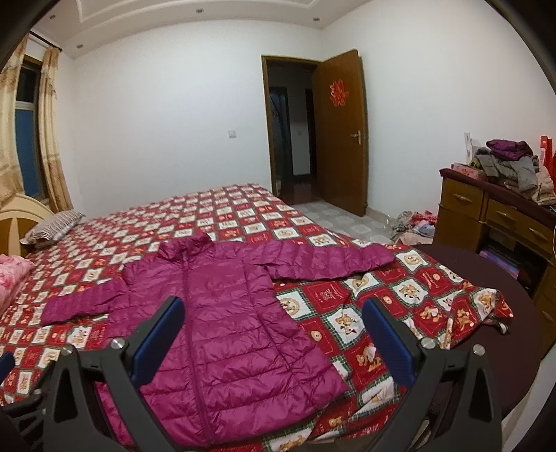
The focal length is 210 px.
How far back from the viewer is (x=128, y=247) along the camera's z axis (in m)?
0.769

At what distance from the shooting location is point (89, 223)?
121.8 centimetres

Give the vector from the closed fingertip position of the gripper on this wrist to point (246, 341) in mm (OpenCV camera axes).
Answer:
(-47, 151, 219)

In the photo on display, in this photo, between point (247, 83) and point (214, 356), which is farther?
point (247, 83)

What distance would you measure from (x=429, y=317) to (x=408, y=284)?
119 mm

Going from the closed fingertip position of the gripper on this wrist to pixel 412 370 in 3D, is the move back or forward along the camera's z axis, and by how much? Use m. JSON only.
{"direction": "back", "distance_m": 0.066}

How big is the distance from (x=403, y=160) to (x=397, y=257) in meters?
1.670

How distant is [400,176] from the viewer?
5.813ft

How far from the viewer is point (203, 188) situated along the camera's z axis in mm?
2343

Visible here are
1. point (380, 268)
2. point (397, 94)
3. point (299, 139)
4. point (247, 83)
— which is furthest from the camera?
point (299, 139)

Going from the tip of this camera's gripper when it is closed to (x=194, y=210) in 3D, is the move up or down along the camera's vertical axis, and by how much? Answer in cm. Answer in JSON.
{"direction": "up", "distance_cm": 19.0}

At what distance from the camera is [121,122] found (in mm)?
1677

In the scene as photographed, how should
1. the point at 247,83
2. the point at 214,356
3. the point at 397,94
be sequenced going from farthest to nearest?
1. the point at 247,83
2. the point at 397,94
3. the point at 214,356

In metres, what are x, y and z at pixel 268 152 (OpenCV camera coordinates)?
(-0.044, -1.048, 2.485)

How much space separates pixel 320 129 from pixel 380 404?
306.4 cm

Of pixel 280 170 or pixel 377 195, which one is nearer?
pixel 377 195

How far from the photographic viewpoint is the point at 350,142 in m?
2.228

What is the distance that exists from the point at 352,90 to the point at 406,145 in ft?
2.973

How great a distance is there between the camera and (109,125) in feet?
5.313

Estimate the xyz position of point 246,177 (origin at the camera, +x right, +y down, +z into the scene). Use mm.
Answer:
(-304, -727, 2504)

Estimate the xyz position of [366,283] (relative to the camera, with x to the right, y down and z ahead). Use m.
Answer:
(0.220, 0.108, 0.453)

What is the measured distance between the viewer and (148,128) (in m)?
1.844

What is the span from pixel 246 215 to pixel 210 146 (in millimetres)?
1652

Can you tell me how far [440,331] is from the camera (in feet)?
0.898

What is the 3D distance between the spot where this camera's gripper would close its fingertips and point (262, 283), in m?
0.366

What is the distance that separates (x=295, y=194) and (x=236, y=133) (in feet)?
4.997

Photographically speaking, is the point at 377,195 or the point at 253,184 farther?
the point at 377,195
